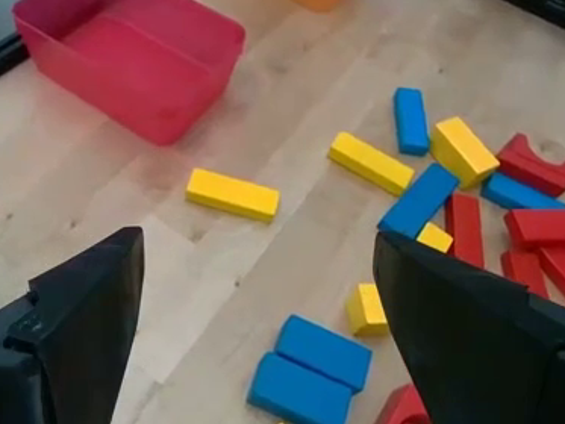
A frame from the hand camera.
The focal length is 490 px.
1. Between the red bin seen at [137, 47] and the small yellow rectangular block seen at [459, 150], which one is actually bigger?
red bin
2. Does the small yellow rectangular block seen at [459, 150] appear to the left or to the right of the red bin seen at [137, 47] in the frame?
right
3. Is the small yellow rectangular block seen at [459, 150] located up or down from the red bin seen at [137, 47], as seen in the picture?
down
